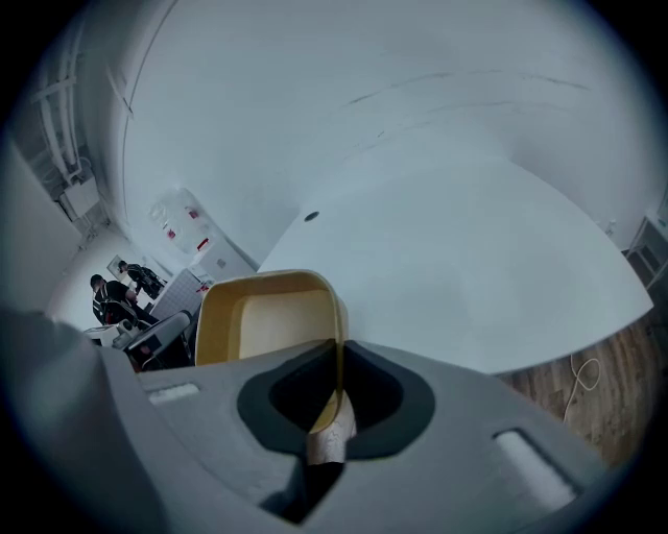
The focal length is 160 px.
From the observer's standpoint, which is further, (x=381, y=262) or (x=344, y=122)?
(x=344, y=122)

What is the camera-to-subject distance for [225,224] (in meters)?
0.969

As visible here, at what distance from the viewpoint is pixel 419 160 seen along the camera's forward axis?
469mm

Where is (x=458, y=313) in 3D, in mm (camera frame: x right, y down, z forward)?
(166, 65, 176)

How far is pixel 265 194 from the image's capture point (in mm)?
731

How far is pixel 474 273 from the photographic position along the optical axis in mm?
197

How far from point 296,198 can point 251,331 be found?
69.0 cm

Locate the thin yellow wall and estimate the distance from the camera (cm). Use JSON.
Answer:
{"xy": [267, 323], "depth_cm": 15.3}

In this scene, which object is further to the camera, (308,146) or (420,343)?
(308,146)

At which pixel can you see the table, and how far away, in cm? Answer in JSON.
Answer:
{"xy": [450, 260], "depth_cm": 23.4}

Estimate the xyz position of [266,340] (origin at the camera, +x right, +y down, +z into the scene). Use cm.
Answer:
(-7.2, 7.9, 14.9)

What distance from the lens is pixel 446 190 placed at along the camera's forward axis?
36.5cm

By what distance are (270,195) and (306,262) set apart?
52.8 centimetres

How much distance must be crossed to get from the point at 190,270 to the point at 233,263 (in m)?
0.366

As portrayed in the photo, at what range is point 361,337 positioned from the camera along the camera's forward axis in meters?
0.221

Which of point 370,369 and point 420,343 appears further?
point 420,343

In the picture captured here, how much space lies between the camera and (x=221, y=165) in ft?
2.096

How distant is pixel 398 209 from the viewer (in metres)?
0.400

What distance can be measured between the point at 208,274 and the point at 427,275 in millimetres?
1264
